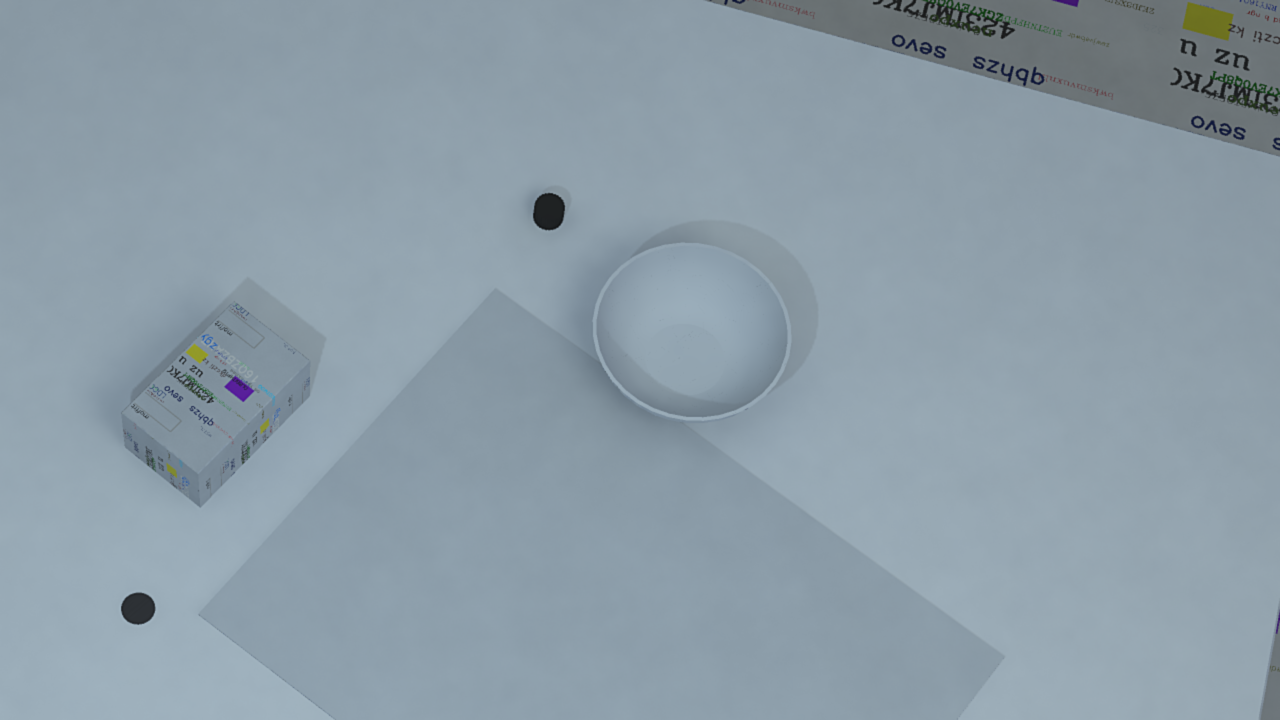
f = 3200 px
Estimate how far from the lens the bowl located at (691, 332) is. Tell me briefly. Approximately 255 centimetres.
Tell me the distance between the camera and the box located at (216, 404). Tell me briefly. It's about 241 centimetres away.
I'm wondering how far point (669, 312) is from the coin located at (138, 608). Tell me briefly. About 48 centimetres, straight-line.
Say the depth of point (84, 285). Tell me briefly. Depth: 252 centimetres.
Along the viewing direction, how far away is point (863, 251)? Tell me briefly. Approximately 260 centimetres.
